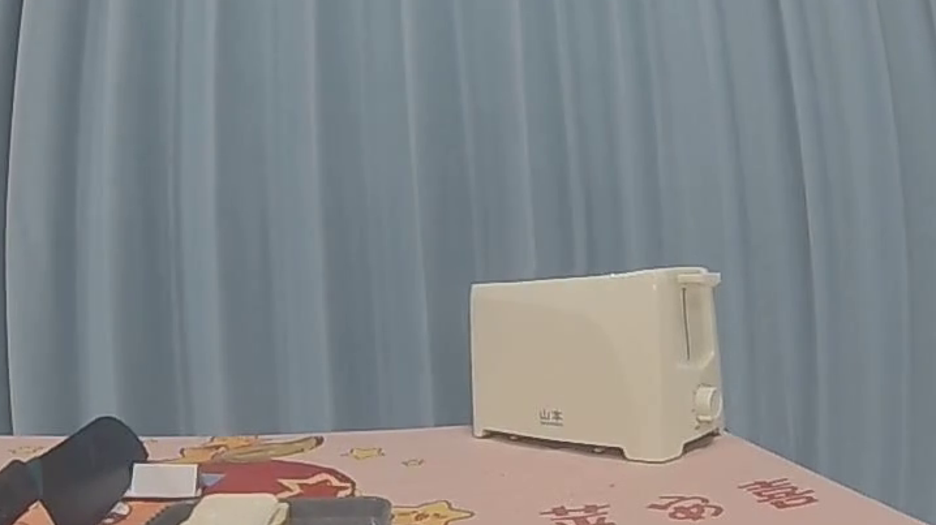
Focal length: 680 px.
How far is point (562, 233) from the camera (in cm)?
125.2
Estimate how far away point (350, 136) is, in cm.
124.9
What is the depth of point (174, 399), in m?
1.252
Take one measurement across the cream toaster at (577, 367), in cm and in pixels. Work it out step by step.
True size ≈ 23.6 cm
Edges: (472, 371), (718, 362)
Apparent size = √((718 - 472)² + (371 - 362)²) = 246 px
